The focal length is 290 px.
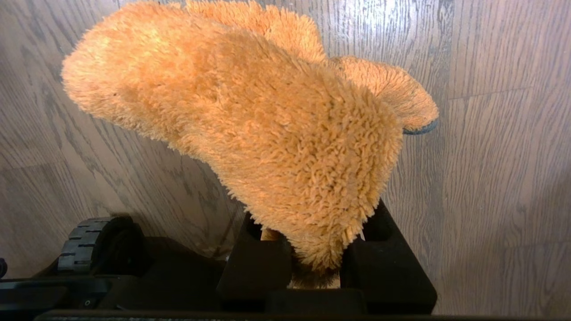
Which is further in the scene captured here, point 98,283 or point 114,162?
point 114,162

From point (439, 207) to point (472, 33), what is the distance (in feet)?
0.95

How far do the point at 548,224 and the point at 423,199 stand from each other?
0.860 feet

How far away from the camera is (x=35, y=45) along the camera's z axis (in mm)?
414

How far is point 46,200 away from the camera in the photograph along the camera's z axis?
52.8 centimetres

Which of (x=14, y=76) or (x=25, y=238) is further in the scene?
(x=25, y=238)

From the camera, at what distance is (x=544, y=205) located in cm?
52.4

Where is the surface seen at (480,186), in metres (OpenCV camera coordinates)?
(0.342, 0.044, 0.504)

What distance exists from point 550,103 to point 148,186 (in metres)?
0.67

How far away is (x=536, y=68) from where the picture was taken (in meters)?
0.42

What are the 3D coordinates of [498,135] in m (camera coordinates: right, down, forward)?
(0.346, -0.042, 0.464)

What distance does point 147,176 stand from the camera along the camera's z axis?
1.629 feet

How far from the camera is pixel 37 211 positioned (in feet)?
1.77

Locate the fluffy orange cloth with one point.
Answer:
(267,125)

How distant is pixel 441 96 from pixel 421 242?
283mm

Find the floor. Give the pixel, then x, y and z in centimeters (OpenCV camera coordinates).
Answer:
(499,178), at (37.2, 2.9, 49.8)

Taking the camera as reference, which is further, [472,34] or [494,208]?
[494,208]

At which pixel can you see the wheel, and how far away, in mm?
[84,243], 438 mm

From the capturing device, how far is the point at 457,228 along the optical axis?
0.54m

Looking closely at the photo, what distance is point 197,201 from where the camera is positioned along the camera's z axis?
1.698 feet
